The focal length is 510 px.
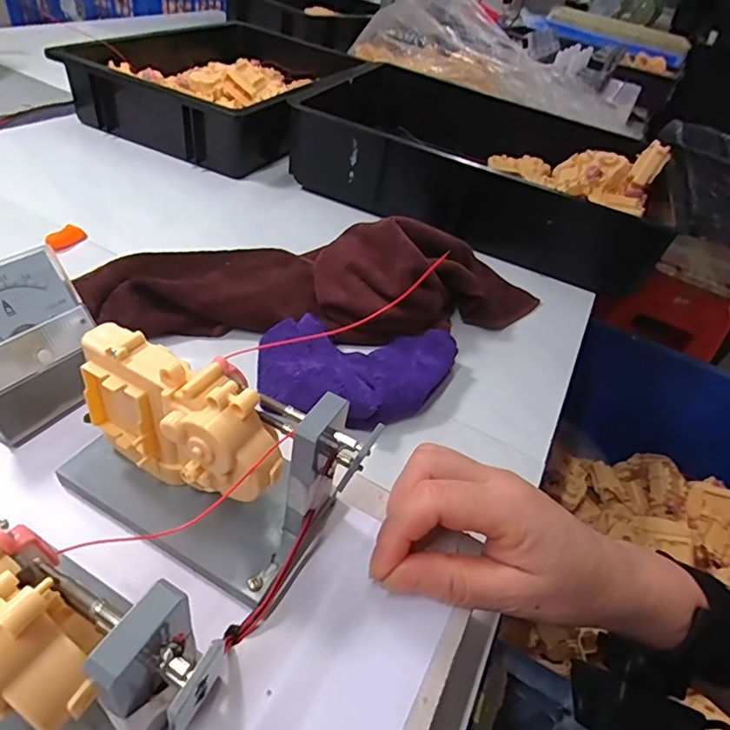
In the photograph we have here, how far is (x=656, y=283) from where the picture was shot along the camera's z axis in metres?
1.327

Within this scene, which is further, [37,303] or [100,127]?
[100,127]

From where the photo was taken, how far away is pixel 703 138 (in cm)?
209.2

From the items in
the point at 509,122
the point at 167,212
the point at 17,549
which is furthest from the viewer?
the point at 509,122

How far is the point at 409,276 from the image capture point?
450 mm

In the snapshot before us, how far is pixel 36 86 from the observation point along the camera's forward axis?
81.3cm

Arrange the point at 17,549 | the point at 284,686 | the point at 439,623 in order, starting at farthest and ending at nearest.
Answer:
the point at 439,623
the point at 284,686
the point at 17,549

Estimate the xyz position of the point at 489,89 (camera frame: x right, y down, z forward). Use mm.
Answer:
(212, -468, 864)

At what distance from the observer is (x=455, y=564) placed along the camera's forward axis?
0.763 ft

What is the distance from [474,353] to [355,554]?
0.982 ft

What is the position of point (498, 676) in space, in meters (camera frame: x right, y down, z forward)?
(0.079, 0.185, 0.302)

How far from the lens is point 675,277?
131.0cm

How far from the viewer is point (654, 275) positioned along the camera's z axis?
131.4 centimetres

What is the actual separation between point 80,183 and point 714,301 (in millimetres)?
1440

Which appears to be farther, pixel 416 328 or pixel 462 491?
pixel 416 328

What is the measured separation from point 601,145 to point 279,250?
60.7cm

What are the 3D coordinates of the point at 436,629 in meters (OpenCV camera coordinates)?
(0.033, 0.120, 0.230)

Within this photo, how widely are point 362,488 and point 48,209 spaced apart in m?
0.508

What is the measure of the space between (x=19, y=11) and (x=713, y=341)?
7.253ft

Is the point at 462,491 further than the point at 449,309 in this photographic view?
No

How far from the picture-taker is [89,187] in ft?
2.026

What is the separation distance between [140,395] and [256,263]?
1.079ft

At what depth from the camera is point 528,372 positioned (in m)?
0.496
